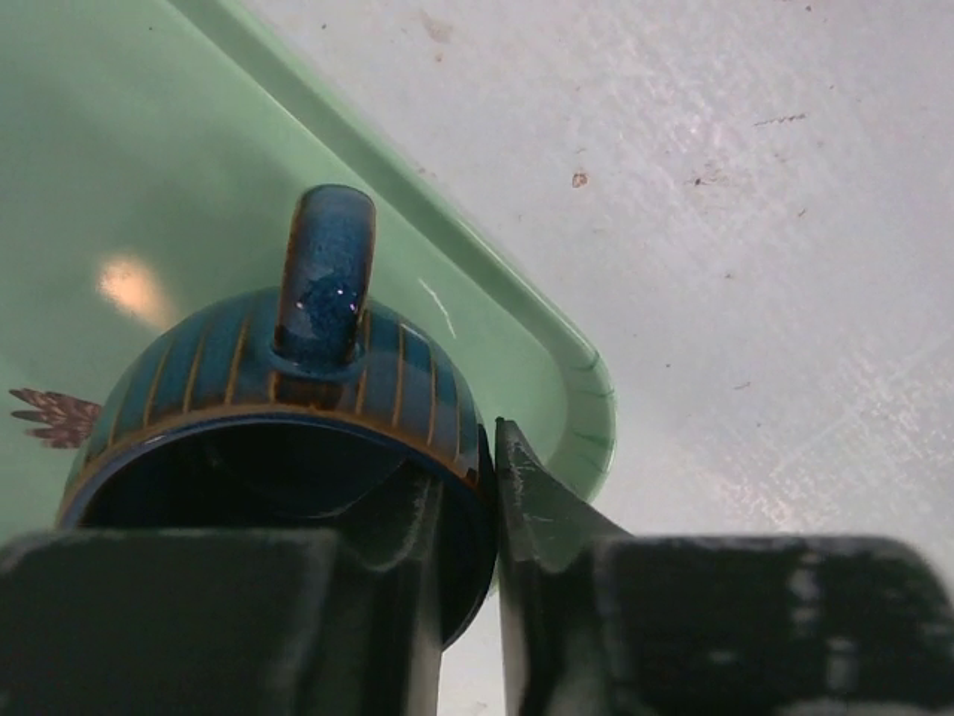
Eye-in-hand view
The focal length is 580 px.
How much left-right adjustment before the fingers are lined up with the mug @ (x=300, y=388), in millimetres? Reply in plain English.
The side offset from the fingertips to the mug @ (x=300, y=388) works out to 28 mm to the left.
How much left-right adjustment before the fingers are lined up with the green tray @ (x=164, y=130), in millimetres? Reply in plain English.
The side offset from the fingertips to the green tray @ (x=164, y=130) works out to 72 mm to the left.
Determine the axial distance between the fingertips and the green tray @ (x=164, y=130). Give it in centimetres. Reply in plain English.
The forward distance from the fingertips along the gripper's pointing direction to the green tray @ (x=164, y=130) is 4.7 cm.
